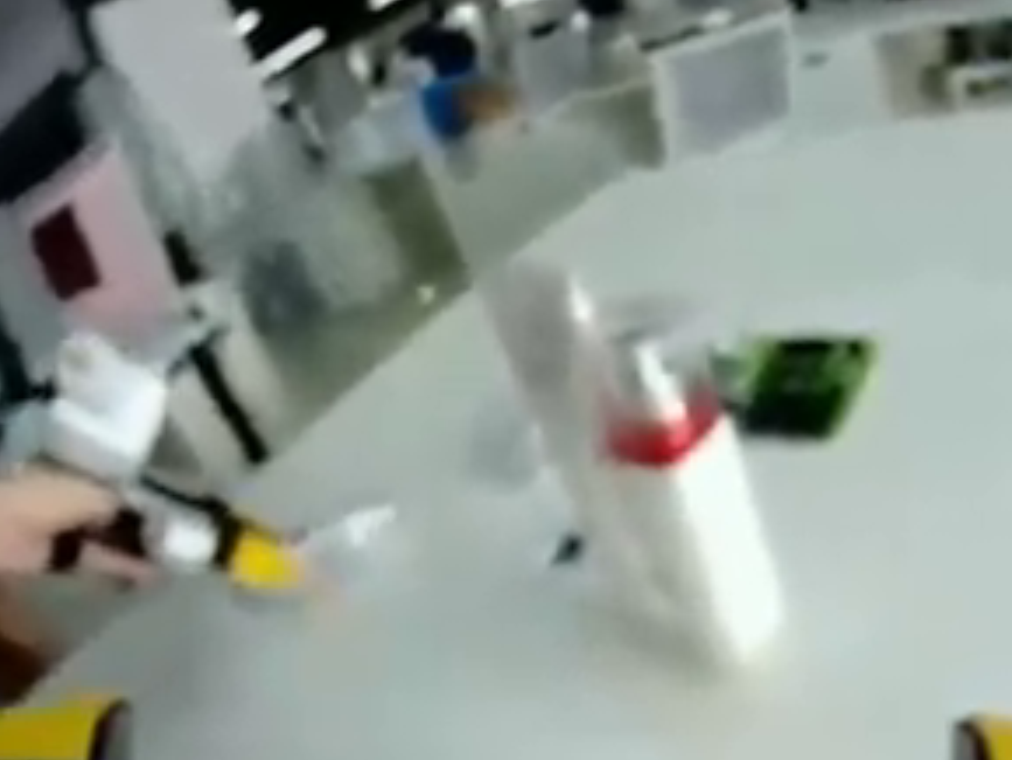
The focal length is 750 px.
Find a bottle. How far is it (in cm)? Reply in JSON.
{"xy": [684, 502], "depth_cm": 26.0}
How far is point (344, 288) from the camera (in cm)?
396.4
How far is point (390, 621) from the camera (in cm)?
42.9
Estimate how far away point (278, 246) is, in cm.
394.5
